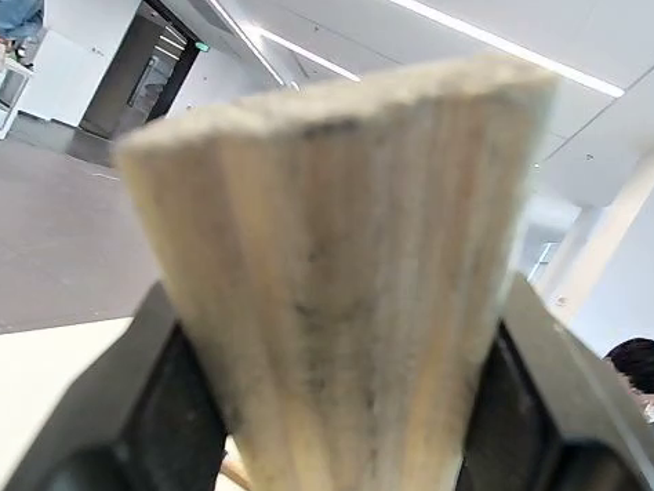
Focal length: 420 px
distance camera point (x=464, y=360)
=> 6.3 centimeters.
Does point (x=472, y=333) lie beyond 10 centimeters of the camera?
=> No.
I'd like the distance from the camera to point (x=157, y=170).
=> 5.1 centimeters.
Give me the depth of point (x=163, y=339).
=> 6.0 centimeters.
